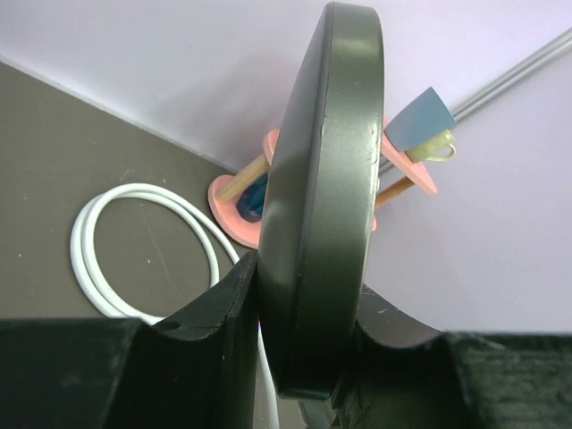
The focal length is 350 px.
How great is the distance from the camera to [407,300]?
0.911 meters

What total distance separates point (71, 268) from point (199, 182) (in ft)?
1.129

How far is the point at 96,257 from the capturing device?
0.478 meters

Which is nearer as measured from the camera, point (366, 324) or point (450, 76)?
point (366, 324)

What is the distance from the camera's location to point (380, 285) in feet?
3.178

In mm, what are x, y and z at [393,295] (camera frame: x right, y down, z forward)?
(278, 216, 937)

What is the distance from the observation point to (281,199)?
103 millimetres

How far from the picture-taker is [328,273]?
3.02 inches

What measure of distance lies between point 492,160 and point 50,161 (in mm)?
932

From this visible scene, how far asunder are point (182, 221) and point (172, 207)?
3.2cm

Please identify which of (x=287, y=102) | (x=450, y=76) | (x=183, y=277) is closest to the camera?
(x=183, y=277)

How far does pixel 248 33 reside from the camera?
0.638 metres

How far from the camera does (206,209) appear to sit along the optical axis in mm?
716

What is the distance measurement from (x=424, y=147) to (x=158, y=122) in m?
0.550

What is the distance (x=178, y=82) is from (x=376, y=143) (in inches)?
27.12

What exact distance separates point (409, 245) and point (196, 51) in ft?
2.301

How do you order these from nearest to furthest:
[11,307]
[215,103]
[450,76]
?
[11,307] < [215,103] < [450,76]

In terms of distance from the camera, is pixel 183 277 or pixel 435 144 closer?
pixel 183 277

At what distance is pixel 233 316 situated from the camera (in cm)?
8.3

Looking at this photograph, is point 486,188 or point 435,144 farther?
point 486,188

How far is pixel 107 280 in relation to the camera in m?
0.473

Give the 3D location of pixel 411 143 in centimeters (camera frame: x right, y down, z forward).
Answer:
(21.7, -12.9, 62.4)

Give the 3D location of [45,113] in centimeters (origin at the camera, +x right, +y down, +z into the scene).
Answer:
(-38.5, -16.0, 54.1)
